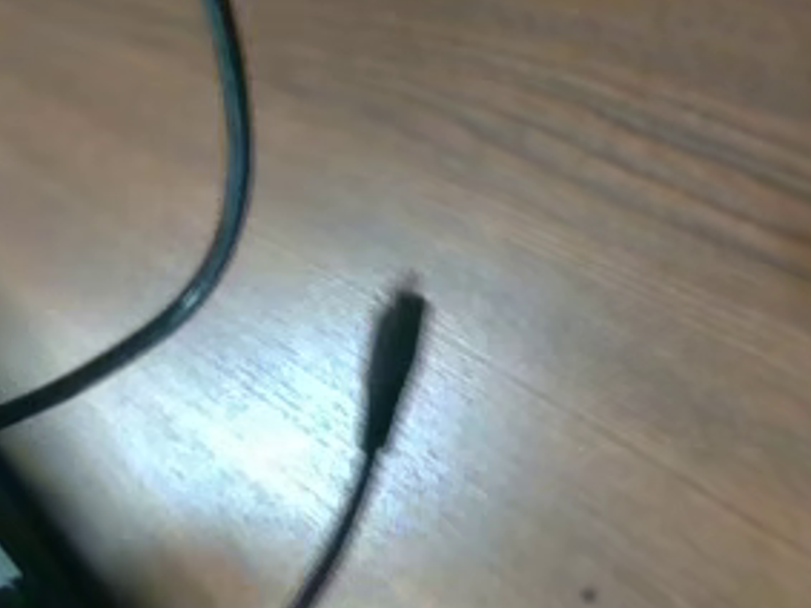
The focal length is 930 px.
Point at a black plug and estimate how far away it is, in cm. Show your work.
Position in the image: (405, 314)
Endpoints: (368, 452), (409, 288)
Size in the image = sqrt((409 - 368)^2 + (452 - 288)^2) = 169 px
Actual size: about 6.9 cm
Distance from the camera = focal length * actual size / size in the image = 930 * 6.9 / 169 = 38.0 cm
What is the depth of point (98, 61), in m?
0.505
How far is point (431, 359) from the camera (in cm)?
35.3
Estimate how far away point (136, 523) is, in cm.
52.1
